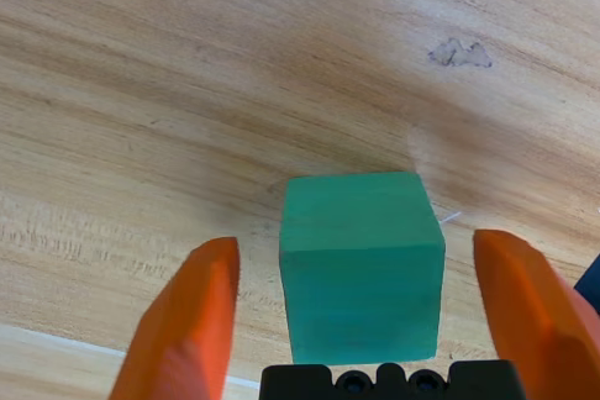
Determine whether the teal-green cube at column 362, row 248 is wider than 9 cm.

no

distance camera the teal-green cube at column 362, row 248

4.4 in

